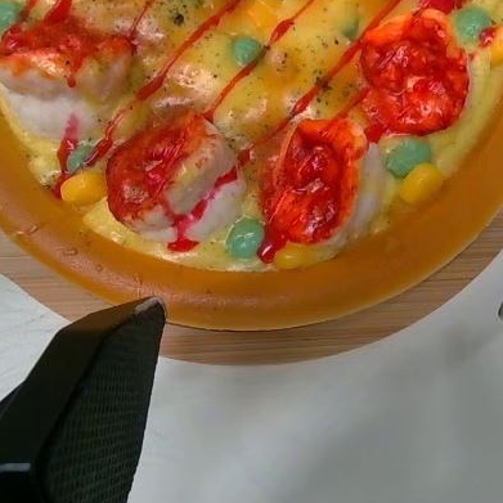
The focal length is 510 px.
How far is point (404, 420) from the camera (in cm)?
15.2
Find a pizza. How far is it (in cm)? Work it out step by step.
Pixel: (233, 111)
Edges: (3, 112), (494, 112)
Size in the image = 494 - 3 = 491 px
Real size: about 12.9 cm
Depth = focal length * real size / size in the image = 510 * 12.9 / 491 = 13.4 cm
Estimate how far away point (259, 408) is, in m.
0.149
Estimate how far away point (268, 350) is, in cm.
14.1
